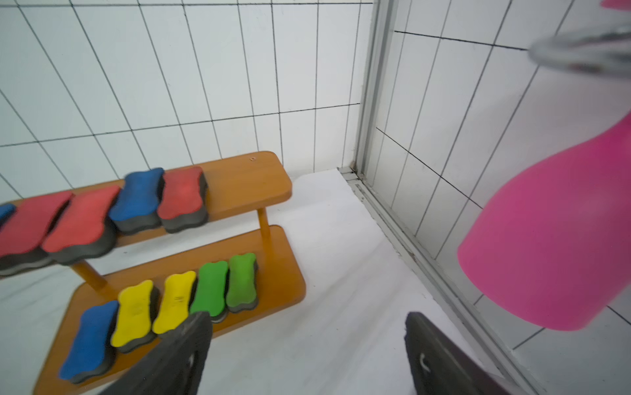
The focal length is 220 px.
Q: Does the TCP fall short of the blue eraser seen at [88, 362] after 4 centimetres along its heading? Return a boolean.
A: true
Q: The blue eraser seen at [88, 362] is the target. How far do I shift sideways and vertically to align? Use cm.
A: 22.0 centimetres left and 14.9 centimetres down
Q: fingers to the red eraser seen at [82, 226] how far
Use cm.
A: 19.9 centimetres
